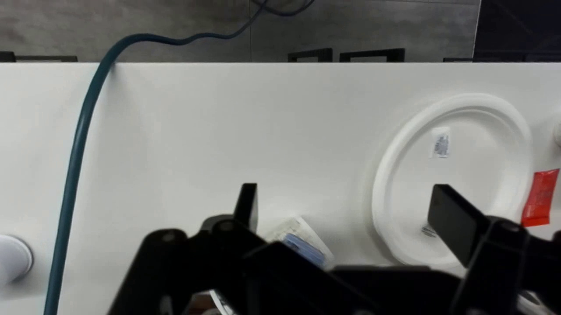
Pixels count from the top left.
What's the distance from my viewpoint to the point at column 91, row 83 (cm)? Approximately 26.3cm.
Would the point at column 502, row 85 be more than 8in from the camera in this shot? Yep.
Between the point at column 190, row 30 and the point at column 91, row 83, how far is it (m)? Approximately 0.891m.
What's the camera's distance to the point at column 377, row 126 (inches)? Approximately 14.3in.
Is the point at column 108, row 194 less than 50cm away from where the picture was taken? Yep.
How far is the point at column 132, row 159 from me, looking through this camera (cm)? Approximately 31.5cm.
